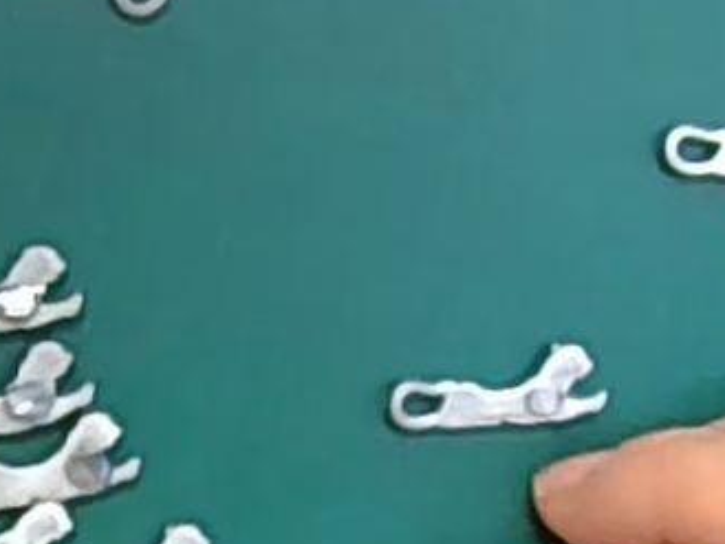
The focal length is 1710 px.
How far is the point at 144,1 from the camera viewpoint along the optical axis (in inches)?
8.46

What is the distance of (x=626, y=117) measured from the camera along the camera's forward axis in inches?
9.02

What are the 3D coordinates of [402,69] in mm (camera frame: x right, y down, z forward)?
(5, -27, 225)

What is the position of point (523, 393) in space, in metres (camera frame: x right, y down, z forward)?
(0.021, 0.016, 0.227)

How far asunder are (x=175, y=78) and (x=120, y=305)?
3.0 centimetres

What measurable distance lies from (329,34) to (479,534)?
0.07 metres

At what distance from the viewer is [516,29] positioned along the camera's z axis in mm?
227

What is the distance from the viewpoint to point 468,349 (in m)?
0.23

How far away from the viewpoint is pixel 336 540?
0.23 m

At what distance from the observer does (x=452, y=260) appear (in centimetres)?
22.7

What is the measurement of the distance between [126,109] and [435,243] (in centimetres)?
4.4

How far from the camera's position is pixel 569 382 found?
227 millimetres

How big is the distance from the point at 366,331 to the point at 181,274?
0.03 m

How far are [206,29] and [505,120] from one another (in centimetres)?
4.2

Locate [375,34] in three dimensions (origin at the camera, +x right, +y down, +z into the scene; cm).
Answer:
(0.2, -3.1, 22.4)

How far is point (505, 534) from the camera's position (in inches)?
9.04

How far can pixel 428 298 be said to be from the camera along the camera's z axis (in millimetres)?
227

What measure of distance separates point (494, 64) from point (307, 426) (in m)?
0.05
